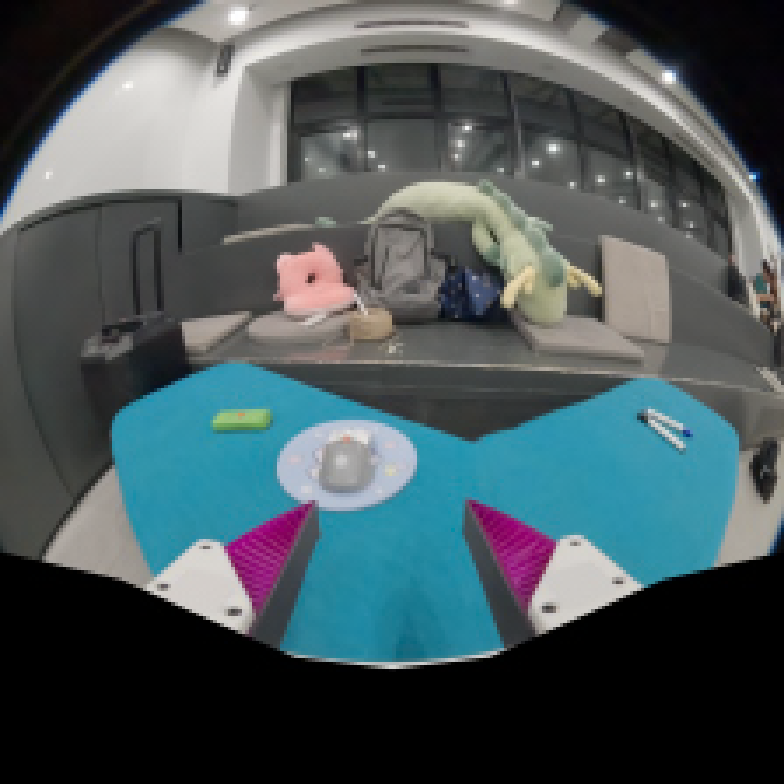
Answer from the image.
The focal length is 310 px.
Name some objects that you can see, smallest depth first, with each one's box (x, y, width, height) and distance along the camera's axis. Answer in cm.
- gray computer mouse: [318, 438, 56, 56]; 36.3 cm
- round blue mouse pad: [276, 420, 140, 91]; 42.8 cm
- green eraser: [214, 410, 59, 20]; 49.0 cm
- gray seat cushion: [511, 308, 133, 56]; 87.8 cm
- green dragon plush toy: [360, 178, 242, 148]; 97.4 cm
- gray seat cushion: [248, 312, 102, 34]; 98.0 cm
- gray seat cushion: [182, 312, 70, 42]; 101.2 cm
- gray backpack: [357, 210, 87, 112]; 106.3 cm
- dark blue bag: [438, 266, 70, 56]; 107.2 cm
- pink plush neck pillow: [273, 245, 81, 73]; 122.3 cm

